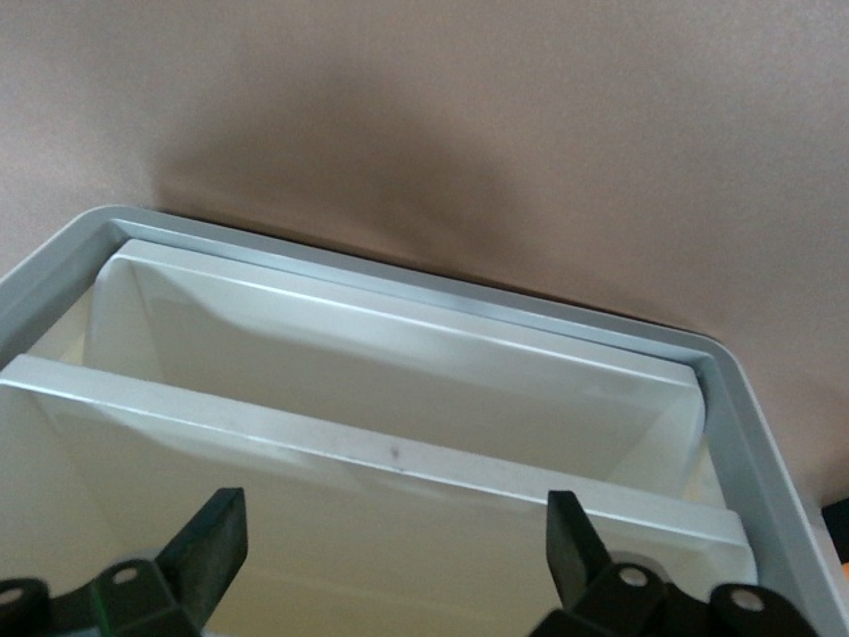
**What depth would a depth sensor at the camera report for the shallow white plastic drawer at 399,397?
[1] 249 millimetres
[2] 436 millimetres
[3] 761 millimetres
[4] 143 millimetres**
[1]

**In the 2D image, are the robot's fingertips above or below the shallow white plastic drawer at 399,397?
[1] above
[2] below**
[2]

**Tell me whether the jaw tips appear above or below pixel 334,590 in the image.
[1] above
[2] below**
[1]

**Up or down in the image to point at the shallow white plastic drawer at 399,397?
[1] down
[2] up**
[2]

